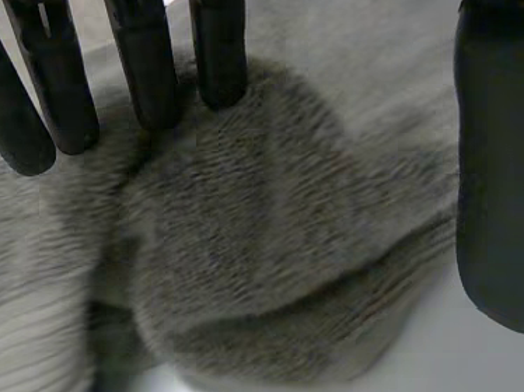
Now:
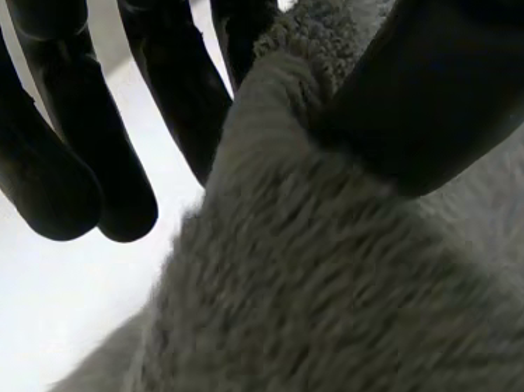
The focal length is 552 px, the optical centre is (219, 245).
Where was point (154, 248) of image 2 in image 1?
hidden
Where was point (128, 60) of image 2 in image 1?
hidden
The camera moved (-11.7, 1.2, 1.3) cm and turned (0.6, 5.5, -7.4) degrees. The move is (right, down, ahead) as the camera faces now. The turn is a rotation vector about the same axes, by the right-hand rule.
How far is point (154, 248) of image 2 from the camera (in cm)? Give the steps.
Match in image 1: hidden, so can't triangulate
Depth ≈ 35.0 cm
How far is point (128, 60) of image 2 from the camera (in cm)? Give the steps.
Match in image 1: hidden, so can't triangulate
Depth ≈ 68.9 cm
